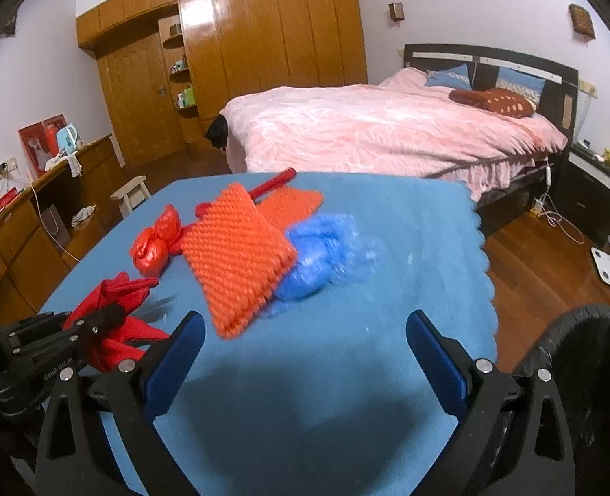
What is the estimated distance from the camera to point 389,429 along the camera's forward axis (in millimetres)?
118

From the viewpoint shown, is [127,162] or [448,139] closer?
[448,139]

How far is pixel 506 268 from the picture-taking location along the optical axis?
77.7 cm

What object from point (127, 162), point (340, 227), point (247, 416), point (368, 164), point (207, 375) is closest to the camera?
point (247, 416)

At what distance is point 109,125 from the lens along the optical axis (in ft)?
7.716

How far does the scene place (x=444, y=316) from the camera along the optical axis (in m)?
0.175

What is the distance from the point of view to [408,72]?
1807 millimetres

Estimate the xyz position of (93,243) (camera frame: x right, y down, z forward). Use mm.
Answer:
(-1258, -21, 1083)

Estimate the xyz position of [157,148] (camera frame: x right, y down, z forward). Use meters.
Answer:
(-2.097, -1.403, 2.900)

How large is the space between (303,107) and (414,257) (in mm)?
623

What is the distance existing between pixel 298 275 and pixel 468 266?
0.171 meters

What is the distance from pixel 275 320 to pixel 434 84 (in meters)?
2.210

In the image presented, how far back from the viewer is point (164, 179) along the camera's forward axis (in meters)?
2.180

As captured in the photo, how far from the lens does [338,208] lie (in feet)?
1.037

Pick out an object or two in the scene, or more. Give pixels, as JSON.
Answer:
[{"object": "black bin", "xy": [582, 345]}]

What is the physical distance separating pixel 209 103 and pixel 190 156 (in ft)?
2.241

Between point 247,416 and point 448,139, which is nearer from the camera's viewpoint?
point 247,416

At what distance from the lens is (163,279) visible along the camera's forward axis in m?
0.253
